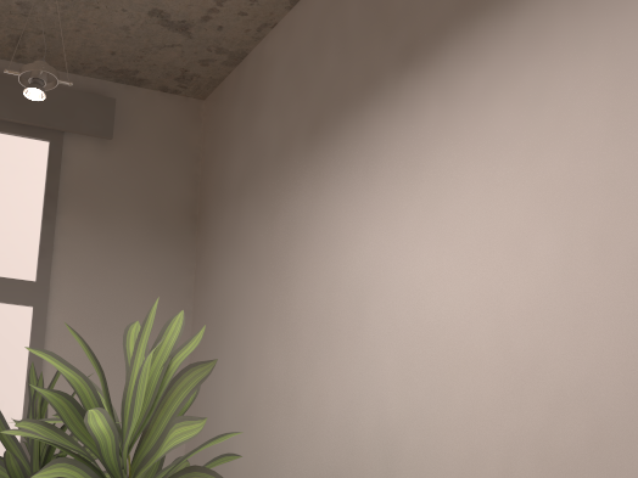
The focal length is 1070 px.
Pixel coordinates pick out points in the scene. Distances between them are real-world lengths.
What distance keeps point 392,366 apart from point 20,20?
6.84 ft

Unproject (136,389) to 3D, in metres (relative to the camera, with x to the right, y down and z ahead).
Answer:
(-0.42, 0.35, 2.43)

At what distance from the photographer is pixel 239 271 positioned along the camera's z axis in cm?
397

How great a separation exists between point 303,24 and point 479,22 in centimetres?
115

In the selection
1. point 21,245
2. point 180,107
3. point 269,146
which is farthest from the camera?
point 180,107

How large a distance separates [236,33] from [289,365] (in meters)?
1.35

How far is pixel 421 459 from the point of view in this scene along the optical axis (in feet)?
8.68

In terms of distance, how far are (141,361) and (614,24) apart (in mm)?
1297

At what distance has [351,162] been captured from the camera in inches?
128

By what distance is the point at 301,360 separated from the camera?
3.36m

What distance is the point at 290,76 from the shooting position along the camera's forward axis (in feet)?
12.4

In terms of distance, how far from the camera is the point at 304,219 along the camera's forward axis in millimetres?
3495

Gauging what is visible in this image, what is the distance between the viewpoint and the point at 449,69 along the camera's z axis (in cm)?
280

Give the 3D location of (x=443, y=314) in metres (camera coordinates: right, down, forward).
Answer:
(0.30, 0.18, 2.65)

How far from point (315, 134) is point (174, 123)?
1.22 m

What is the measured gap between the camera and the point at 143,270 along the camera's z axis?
434 cm

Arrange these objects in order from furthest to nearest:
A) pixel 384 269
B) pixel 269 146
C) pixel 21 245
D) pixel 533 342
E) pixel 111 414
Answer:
1. pixel 21 245
2. pixel 269 146
3. pixel 384 269
4. pixel 111 414
5. pixel 533 342

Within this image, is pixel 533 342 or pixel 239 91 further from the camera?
pixel 239 91

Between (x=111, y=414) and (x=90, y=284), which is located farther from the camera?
(x=90, y=284)

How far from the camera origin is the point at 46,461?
3.45m

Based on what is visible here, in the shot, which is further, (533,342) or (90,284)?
(90,284)

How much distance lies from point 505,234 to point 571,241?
0.77 ft

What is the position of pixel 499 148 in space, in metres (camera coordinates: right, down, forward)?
(0.42, -0.21, 2.54)
